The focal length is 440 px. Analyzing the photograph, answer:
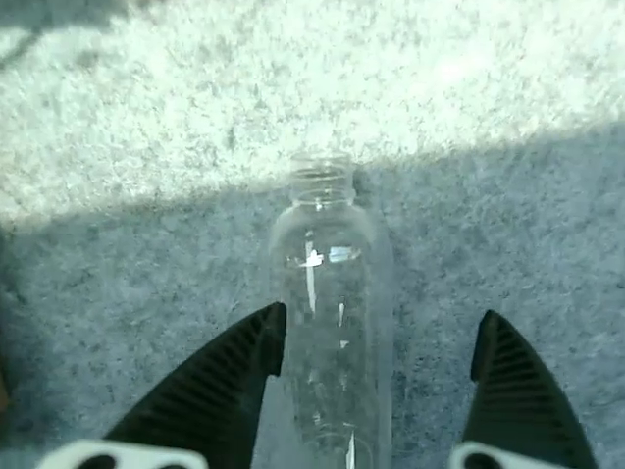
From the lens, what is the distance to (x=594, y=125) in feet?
0.46

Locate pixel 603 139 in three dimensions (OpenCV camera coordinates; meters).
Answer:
(0.095, -0.031, 0.142)

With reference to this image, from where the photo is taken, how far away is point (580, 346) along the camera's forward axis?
0.541 feet

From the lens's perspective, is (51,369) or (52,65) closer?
(52,65)

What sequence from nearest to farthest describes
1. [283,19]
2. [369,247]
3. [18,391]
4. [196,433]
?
[196,433] < [283,19] < [369,247] < [18,391]

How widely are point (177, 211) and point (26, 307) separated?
0.228ft

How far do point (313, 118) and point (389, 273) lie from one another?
0.198 feet

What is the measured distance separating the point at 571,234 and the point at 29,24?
18.9 centimetres

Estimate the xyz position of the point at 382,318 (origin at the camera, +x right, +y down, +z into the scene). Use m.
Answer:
(0.026, 0.031, 0.163)

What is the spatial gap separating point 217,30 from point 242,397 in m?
0.11

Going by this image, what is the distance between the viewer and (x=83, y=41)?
0.455 ft

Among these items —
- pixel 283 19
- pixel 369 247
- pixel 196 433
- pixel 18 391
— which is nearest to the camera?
pixel 196 433

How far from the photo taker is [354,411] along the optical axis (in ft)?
0.55

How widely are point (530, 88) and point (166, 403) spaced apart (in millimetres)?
135

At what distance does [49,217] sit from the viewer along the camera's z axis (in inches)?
6.14

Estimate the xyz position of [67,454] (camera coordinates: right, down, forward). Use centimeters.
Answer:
(-3.8, 3.4, 6.9)

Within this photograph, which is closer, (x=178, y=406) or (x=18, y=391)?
(x=178, y=406)

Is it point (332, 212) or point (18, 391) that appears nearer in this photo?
point (332, 212)

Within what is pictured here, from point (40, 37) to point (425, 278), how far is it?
14.8cm

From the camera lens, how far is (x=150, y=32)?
0.450 feet

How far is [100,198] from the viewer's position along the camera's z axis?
0.503 feet

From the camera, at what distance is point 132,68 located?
0.461ft

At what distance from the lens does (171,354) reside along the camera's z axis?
171 mm
